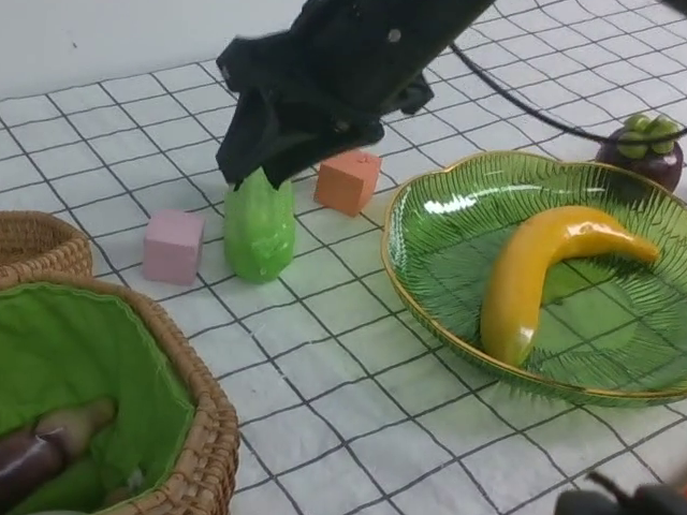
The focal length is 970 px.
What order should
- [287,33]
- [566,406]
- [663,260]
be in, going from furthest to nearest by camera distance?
[663,260], [566,406], [287,33]

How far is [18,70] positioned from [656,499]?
2.502 ft

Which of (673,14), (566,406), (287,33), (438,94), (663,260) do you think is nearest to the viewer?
(287,33)

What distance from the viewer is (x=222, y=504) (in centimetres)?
39.8

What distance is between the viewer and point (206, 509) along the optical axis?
36.5cm

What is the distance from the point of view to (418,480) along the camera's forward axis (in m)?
0.541

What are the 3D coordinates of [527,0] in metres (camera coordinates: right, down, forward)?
(0.197, -0.277, 1.100)

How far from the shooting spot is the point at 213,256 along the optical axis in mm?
672

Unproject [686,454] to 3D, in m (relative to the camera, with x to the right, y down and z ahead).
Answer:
(0.198, 0.115, 0.584)

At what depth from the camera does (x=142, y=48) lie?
846 mm

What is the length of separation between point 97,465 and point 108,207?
0.290 m

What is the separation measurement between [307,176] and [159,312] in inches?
13.45

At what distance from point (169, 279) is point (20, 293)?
0.661 ft

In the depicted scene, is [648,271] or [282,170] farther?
[648,271]

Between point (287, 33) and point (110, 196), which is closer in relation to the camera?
point (287, 33)

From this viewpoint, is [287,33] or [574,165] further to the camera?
[574,165]

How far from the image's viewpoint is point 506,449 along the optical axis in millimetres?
567

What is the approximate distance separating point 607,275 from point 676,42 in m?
0.442

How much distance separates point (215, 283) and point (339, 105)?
7.68 inches

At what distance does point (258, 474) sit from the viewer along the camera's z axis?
52.8 cm

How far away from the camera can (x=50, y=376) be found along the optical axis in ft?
1.510

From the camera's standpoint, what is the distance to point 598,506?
11.0 cm

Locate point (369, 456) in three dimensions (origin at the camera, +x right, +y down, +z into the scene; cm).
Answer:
(1.5, 11.3, 54.9)
